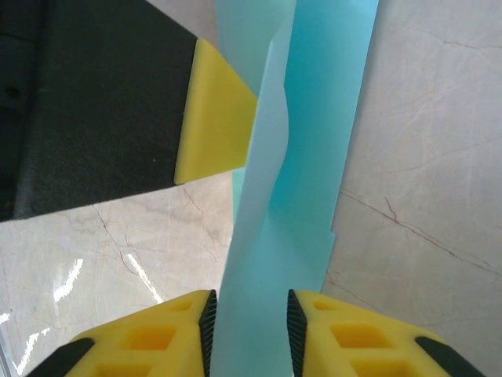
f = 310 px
(1) How far is the paper @ <310, 133> from the end effector fingertips? [centimeters]
Solution: 6.0 cm.
